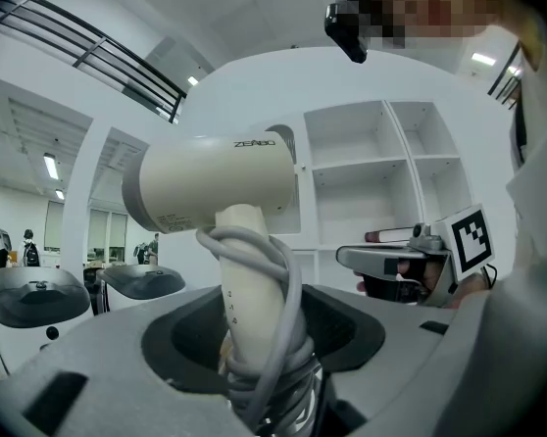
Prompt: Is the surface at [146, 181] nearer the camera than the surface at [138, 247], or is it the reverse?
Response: surface at [146, 181]

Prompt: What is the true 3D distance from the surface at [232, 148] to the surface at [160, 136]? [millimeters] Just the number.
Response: 2109

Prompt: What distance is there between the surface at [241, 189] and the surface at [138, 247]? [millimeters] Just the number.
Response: 6307

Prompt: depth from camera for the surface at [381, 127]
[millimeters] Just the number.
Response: 604

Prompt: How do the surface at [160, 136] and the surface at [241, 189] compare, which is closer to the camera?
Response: surface at [241, 189]

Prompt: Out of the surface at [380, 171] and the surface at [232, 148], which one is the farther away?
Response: surface at [380, 171]

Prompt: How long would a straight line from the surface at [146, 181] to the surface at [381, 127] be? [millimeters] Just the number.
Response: 947

